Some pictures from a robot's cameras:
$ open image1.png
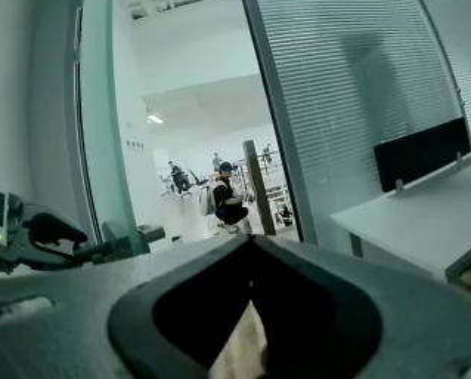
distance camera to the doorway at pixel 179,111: 2629 millimeters
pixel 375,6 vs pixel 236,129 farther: Pixel 236,129
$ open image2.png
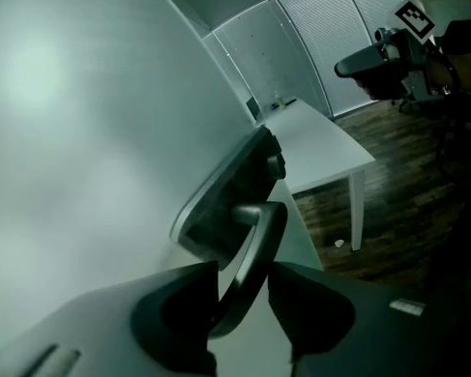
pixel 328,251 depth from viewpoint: 837 millimeters
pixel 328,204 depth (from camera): 1109 millimeters
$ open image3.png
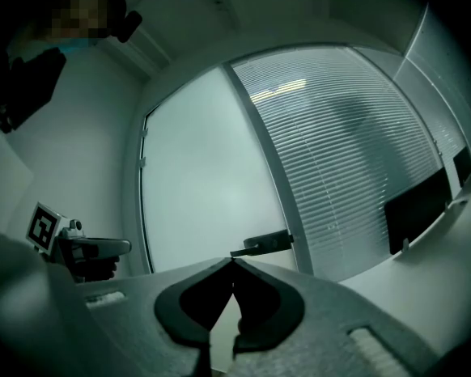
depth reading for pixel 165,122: 802 millimeters
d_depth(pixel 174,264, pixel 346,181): 150 millimeters
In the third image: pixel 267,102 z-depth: 584 millimeters
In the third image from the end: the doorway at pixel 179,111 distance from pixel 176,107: 70 millimeters
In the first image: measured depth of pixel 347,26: 848 millimeters
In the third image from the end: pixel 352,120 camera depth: 924 millimeters
